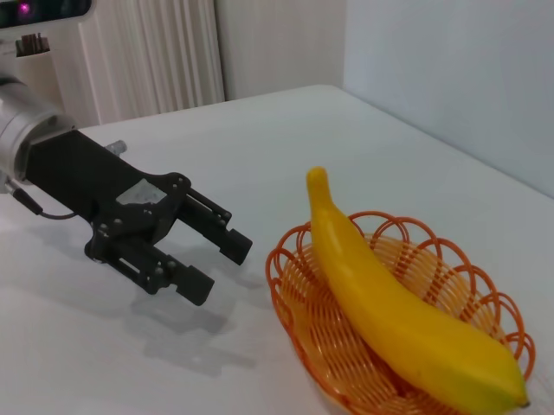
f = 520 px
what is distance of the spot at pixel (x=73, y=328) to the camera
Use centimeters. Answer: 34.3 centimetres from the camera.
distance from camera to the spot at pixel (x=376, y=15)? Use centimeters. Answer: I'd estimate 64.6 centimetres.
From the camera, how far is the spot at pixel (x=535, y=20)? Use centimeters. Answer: 44.5 centimetres, roughly.
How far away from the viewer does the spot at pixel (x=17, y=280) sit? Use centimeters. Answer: Roughly 39.0 centimetres.
